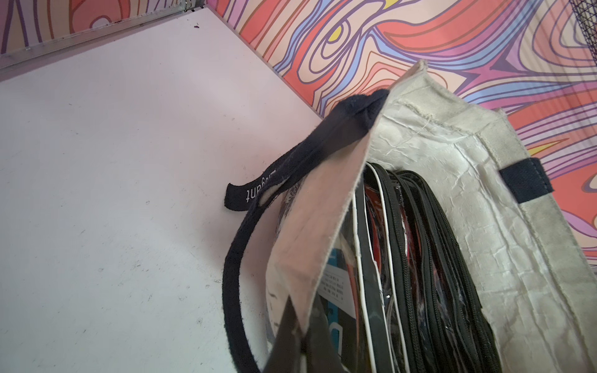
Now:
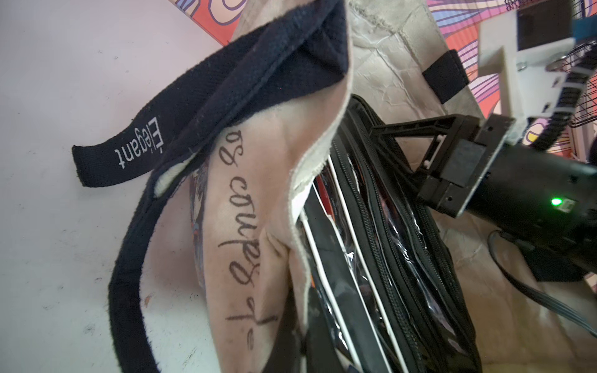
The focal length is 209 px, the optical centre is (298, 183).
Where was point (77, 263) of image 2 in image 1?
[198, 271]
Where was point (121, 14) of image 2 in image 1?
[239, 85]
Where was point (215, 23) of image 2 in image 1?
[299, 82]
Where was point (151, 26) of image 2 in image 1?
[256, 91]
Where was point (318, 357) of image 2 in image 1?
on the gripper
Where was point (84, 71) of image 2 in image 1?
[215, 130]
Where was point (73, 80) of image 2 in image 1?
[208, 138]
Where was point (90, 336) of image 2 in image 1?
[200, 327]
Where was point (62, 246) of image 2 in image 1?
[192, 258]
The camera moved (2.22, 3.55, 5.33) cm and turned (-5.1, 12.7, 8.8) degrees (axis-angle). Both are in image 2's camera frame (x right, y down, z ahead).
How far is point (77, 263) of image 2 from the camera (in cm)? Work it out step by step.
Same point in image 1: (198, 271)
Lens distortion: small
Corrected for the turn = (198, 271) rotated by (5.1, -12.7, -8.8) degrees = (155, 279)
Shift in x = 155 - 77 = 78 px
Pixels from centre = 155 - 298 = -143 px
Depth = (focal length * move right - pixels from centre * move ahead) / shift = (209 * 2.22 - (-143) * 5.33) / 78 = (463.98 - (-762.19)) / 78 = 1226.17 / 78 = 15.7 cm
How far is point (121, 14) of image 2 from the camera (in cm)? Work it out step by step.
Same point in image 1: (239, 85)
Lens distortion: small, but non-square pixels can throw off triangulation
Estimated depth ≈ 28.1 cm
